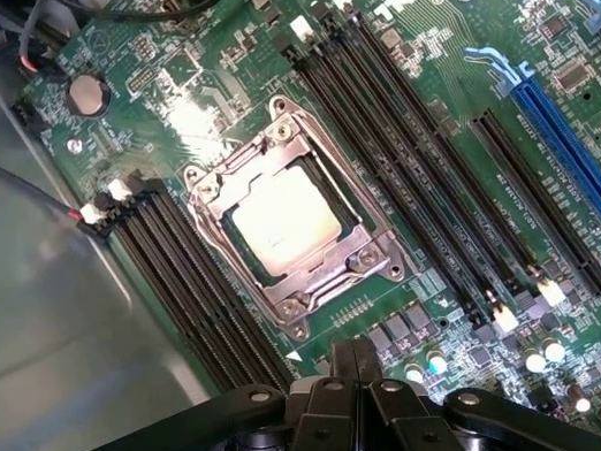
How far is the motherboard at pixel column 443, row 75 located from the metal-framed socket at pixel column 291, row 215 (cm)?
=> 9
How far is pixel column 9, row 48 located from pixel column 130, row 224 (cm)?
=> 10
How far is pixel column 554, row 98 located from pixel column 257, row 211 (cm)?
=> 14
How far is pixel column 519, row 20 located from pixel column 305, row 134 (cm)?
=> 10
